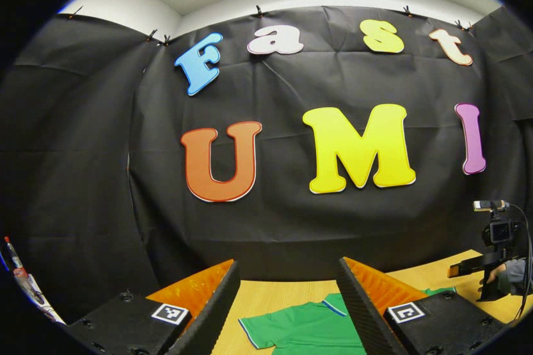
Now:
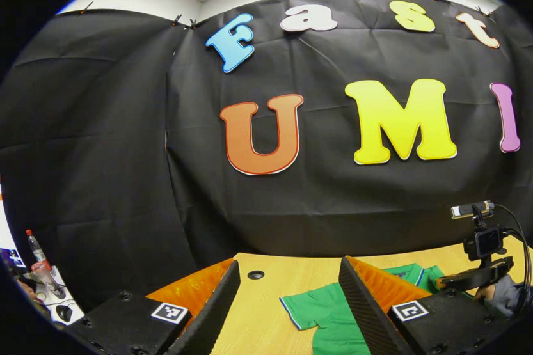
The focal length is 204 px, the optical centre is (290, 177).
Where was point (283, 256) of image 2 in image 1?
[243, 280]
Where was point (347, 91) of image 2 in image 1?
[305, 119]
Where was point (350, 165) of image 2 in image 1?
[305, 194]
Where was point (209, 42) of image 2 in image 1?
[178, 62]
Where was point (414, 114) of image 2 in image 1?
[371, 142]
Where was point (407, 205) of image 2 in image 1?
[364, 231]
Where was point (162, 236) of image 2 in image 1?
[126, 257]
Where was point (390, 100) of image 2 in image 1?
[348, 128]
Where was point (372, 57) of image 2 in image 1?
[334, 82]
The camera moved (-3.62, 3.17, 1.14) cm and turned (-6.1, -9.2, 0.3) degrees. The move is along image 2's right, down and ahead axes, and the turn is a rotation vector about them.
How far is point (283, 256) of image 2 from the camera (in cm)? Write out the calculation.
Same point in image 1: (243, 280)
Lens distortion: too large to triangulate
Depth by eye: about 64.5 cm
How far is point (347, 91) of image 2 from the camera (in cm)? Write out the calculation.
Same point in image 1: (305, 119)
Lens distortion: too large to triangulate
Depth by eye: about 57.5 cm
